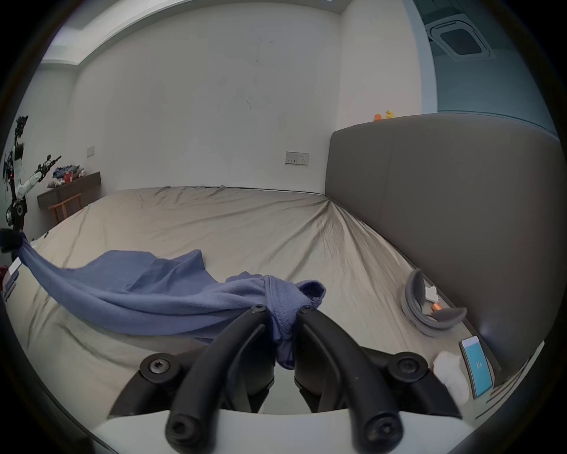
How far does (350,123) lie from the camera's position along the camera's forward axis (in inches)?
36.46

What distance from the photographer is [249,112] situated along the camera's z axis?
102.6 centimetres

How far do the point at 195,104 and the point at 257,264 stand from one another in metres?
1.30

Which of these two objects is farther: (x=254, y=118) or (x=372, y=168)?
(x=254, y=118)

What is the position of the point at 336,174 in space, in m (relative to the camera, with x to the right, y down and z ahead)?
(0.359, -0.360, 1.068)

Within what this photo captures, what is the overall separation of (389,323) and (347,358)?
32.2 cm

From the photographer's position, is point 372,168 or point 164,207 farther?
point 164,207

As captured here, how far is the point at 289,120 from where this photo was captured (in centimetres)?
108.0

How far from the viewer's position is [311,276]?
39.9 cm

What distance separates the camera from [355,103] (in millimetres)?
818

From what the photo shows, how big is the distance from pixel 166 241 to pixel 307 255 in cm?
46.1

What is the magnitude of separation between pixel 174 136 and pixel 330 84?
1.29m

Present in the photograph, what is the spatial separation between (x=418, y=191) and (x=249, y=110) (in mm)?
1169

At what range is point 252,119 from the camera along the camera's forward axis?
1.05 meters

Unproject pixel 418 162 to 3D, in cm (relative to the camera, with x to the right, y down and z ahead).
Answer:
(43.0, -20.7, 39.4)

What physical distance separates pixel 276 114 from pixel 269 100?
4.89 inches

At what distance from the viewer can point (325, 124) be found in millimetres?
1105

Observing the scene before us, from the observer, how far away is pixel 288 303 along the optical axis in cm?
10.1

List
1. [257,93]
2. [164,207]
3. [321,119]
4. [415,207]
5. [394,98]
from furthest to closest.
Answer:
[321,119] > [257,93] > [164,207] > [394,98] > [415,207]

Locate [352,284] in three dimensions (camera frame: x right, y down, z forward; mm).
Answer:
(168, 139, 375)

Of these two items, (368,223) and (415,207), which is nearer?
(415,207)

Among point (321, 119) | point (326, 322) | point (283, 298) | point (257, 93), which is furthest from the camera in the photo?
point (321, 119)

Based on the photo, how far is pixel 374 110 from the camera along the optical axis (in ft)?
2.15
